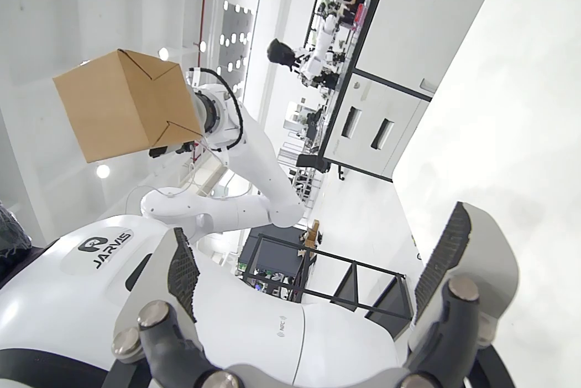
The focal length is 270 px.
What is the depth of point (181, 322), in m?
0.077
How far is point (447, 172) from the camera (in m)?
0.543
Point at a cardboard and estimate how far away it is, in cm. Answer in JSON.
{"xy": [126, 102], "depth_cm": 21.6}
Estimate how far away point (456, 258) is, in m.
0.083
